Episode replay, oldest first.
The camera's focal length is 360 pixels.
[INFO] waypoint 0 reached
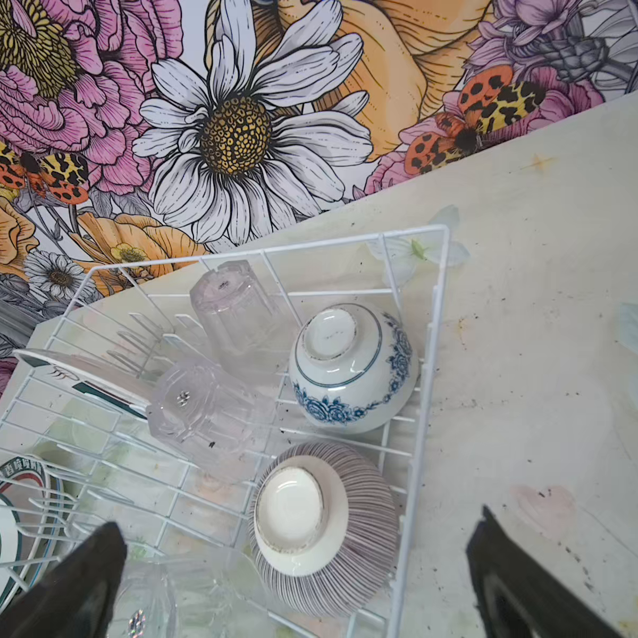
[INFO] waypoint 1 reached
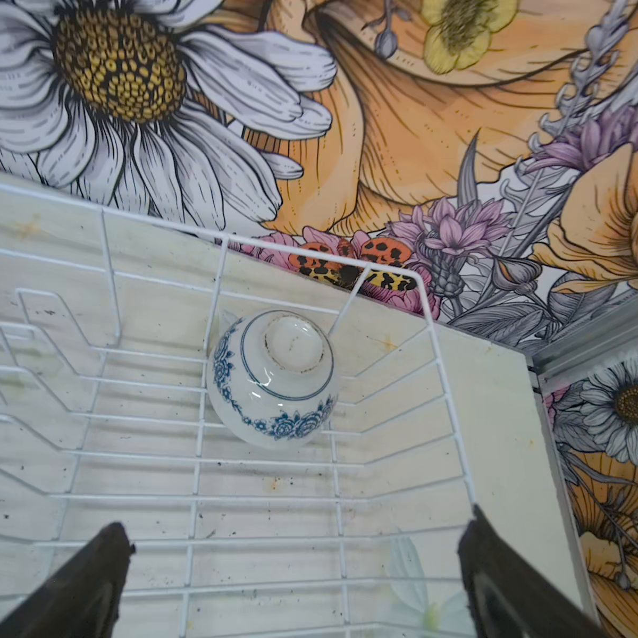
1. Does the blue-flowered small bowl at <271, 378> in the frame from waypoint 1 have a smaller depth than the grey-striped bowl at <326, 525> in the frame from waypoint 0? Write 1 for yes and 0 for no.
0
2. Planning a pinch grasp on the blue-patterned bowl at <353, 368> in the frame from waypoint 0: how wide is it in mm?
100 mm
